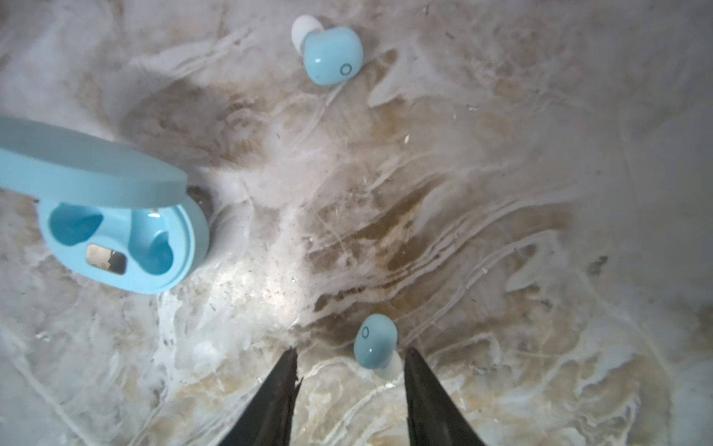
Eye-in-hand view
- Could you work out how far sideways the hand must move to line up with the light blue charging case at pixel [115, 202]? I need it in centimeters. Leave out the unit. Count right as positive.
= -6.1
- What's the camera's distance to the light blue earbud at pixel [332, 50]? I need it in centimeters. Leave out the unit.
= 8.6
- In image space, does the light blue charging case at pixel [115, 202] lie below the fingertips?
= no
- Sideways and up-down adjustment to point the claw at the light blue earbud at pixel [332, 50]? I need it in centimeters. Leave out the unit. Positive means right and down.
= -0.7, -9.9
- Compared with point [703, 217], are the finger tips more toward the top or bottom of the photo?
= bottom
